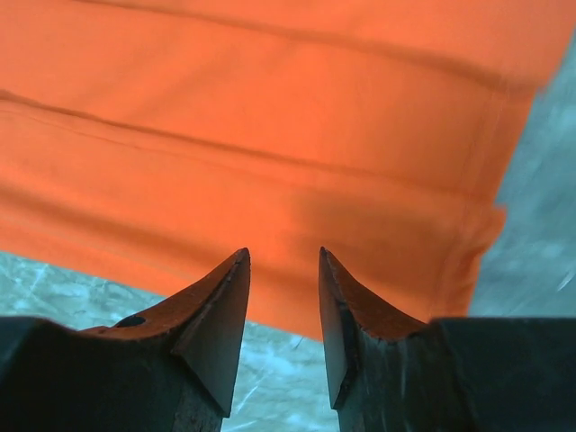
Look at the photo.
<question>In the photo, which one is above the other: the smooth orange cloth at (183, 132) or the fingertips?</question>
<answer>the smooth orange cloth at (183, 132)</answer>
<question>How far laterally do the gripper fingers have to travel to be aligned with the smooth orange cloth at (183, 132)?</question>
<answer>left by 5cm</answer>
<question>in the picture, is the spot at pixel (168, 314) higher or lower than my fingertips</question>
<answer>lower</answer>
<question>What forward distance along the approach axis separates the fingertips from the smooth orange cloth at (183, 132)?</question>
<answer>6cm</answer>
